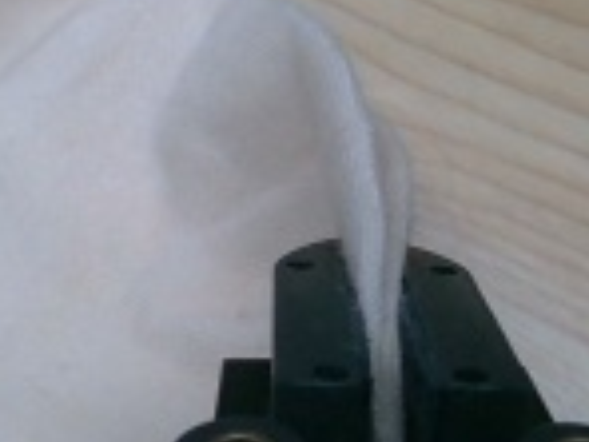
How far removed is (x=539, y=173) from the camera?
0.486 feet

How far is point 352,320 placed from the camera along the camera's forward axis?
0.278 ft

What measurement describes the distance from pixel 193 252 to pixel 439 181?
49 millimetres

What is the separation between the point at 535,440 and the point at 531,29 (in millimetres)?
114

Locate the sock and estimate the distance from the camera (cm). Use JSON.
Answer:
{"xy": [29, 189], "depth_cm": 13.1}

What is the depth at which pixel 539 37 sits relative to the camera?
0.546 feet

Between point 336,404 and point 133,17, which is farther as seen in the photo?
point 133,17

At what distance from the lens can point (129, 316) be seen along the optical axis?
11.7 cm

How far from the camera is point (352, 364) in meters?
0.08

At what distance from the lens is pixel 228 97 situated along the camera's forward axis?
132 mm

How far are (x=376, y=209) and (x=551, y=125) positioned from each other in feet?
0.19

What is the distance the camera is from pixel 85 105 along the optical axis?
0.14m

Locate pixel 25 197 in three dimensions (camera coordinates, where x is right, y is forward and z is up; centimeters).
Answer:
(-4.0, 13.1, 0.3)

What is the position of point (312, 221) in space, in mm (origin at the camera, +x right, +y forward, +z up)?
(2, 118, 0)

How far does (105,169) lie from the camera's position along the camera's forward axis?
5.20 inches

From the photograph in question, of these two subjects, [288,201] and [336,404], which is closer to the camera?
[336,404]

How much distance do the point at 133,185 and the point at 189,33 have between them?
0.03m
